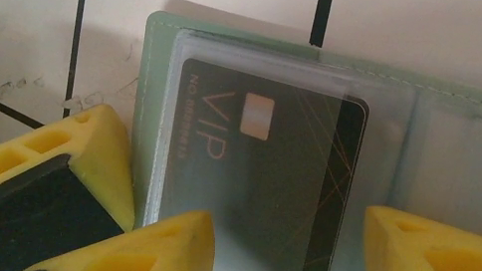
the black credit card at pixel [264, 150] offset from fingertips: left: 6 mm, up: 9 mm, forward: 19 mm
